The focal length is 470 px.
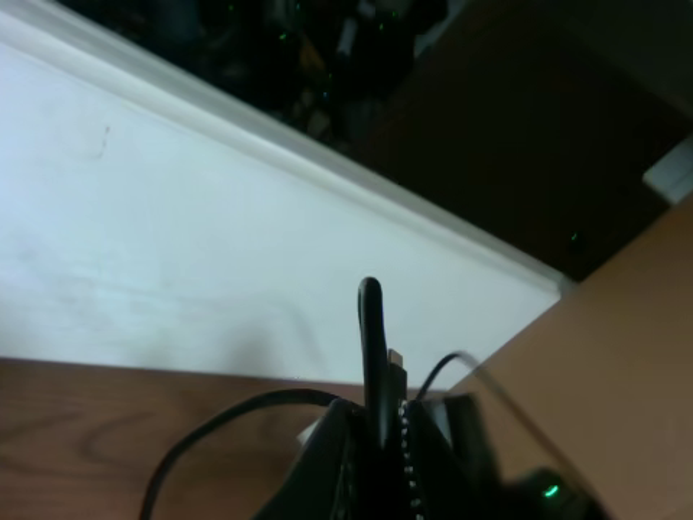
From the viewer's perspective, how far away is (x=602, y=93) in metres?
0.863

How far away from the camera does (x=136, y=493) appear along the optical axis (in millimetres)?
533

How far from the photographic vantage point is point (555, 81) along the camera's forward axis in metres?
0.891

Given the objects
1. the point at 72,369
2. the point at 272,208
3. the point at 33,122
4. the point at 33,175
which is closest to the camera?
the point at 33,122

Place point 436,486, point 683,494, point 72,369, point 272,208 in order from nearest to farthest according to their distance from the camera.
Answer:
point 436,486
point 272,208
point 72,369
point 683,494

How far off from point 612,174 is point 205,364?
0.818 m

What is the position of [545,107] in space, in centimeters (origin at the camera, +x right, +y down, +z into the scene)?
(39.5, -30.3, 90.5)

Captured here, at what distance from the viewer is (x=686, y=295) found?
0.779 m

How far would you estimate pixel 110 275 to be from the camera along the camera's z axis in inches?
20.11

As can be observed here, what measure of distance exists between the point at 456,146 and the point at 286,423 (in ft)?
2.142

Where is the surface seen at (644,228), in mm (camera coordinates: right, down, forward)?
(586, -61, 878)

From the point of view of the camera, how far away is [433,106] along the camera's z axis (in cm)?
104.9

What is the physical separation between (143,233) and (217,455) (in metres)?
0.319

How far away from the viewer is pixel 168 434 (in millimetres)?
606

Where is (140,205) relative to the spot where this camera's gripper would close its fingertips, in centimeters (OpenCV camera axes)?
(-20.1, -8.6, 36.6)

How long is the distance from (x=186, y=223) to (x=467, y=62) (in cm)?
75.5

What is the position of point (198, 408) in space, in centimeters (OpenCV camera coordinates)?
(-20.3, 20.4, 65.9)

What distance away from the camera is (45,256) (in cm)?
46.7

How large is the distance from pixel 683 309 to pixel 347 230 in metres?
0.634

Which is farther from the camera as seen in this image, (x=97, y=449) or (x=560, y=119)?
(x=560, y=119)

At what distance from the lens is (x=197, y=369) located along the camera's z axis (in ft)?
2.285

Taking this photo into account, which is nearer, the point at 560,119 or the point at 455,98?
the point at 560,119

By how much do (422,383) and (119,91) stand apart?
33.28 inches

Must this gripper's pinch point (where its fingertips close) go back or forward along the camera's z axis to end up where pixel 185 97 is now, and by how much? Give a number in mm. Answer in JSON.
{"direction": "forward", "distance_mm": 311}

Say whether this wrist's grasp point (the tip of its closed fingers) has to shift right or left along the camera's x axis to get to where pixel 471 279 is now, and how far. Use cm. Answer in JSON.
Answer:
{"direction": "right", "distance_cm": 20.6}

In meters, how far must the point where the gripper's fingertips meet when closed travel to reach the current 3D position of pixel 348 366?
0.776
